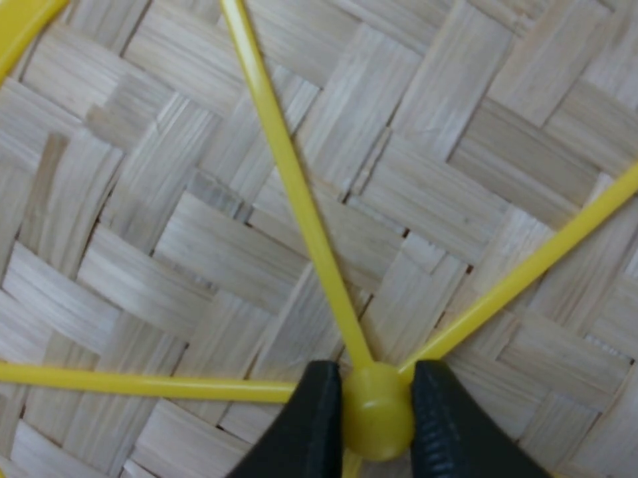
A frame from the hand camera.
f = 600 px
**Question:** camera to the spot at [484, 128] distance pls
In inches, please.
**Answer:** Roughly 4.4 inches.

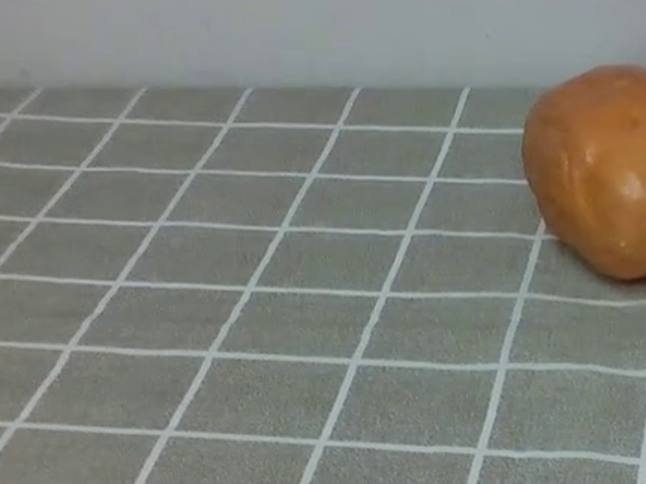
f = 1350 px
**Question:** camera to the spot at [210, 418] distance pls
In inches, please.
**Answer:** Roughly 15.3 inches.

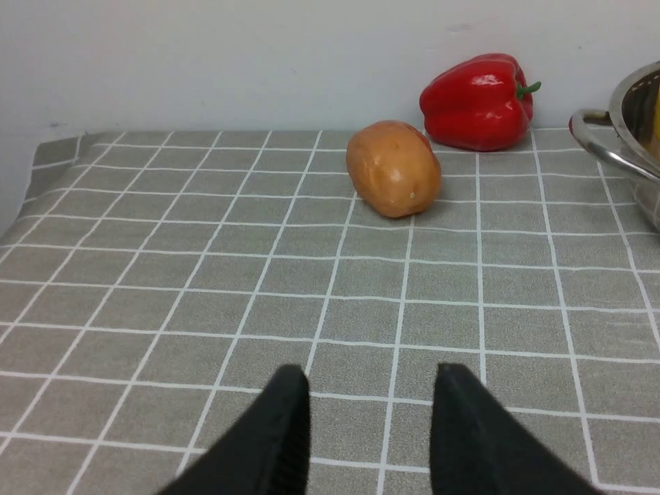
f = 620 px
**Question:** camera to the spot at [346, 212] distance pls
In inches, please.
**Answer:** Roughly 17.3 inches.

